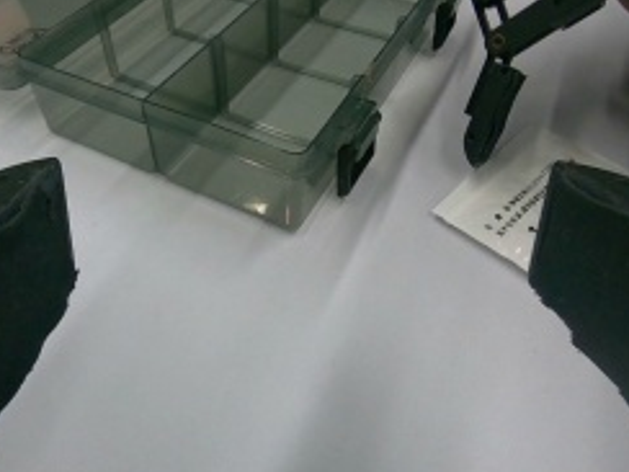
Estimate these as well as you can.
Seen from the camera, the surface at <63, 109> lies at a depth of 22.3cm.
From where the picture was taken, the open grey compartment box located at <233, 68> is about 25.0cm away.
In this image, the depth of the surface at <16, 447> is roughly 15.5cm.
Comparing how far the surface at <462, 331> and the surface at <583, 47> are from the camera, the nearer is the surface at <462, 331>.
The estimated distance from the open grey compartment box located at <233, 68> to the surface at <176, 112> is 7.0cm.
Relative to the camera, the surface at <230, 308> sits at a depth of 19.0cm.
